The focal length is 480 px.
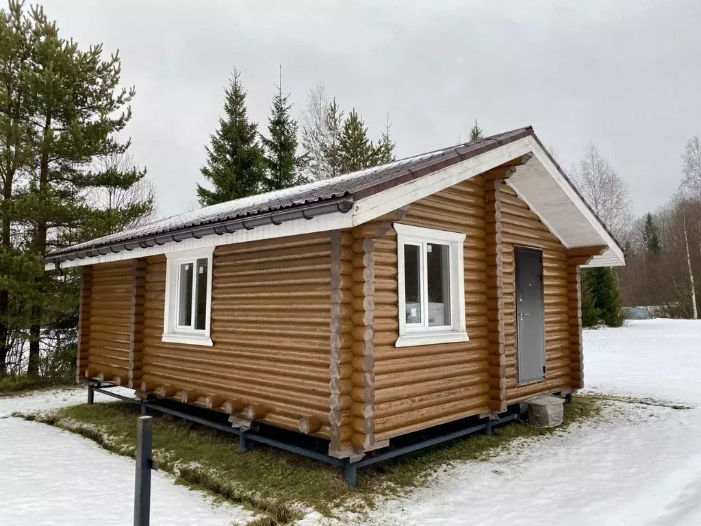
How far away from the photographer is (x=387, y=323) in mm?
5270

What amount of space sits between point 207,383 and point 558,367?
19.5ft

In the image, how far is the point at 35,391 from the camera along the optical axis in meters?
12.0

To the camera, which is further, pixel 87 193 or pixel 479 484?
pixel 87 193

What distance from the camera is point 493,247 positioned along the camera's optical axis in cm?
670

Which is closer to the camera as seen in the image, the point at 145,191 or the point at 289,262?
the point at 289,262

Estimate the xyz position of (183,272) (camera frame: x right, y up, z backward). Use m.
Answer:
(-2.66, -0.16, -7.64)

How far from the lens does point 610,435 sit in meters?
7.00

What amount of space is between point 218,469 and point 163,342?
9.16 feet

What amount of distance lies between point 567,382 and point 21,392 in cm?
1248

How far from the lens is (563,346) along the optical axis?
28.5ft

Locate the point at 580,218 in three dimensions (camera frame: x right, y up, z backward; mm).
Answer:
(3760, 723, -7879)

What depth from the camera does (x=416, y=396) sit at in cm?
556

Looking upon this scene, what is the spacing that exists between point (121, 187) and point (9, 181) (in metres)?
2.61

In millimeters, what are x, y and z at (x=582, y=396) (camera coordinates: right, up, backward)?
(4710, -2720, -9781)

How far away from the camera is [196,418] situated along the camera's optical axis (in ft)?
22.6

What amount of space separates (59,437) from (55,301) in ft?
16.6

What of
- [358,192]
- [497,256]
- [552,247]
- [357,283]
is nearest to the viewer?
[358,192]

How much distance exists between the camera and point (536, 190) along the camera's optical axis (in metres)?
7.57

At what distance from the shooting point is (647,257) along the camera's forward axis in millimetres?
37188

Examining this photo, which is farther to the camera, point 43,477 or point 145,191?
point 145,191

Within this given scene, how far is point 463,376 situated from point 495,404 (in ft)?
2.55

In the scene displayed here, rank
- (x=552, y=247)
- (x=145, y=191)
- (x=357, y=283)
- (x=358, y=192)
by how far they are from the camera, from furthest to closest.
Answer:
(x=145, y=191)
(x=552, y=247)
(x=357, y=283)
(x=358, y=192)
